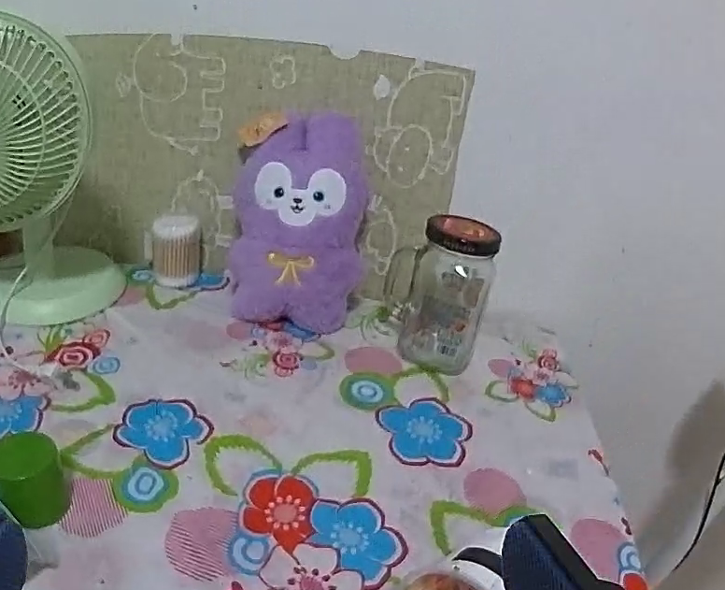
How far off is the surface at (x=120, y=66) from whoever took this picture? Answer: approx. 57.4 centimeters
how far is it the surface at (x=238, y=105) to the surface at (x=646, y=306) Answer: approx. 55.3 centimeters
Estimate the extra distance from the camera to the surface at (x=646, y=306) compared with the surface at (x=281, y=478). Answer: approx. 28.9 centimeters
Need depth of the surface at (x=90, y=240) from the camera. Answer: approx. 66.5 centimeters
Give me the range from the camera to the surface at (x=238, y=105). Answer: approx. 59.8 centimeters
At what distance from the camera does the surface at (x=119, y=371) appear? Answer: approx. 48.0 centimeters
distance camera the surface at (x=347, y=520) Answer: approx. 37.5 centimeters
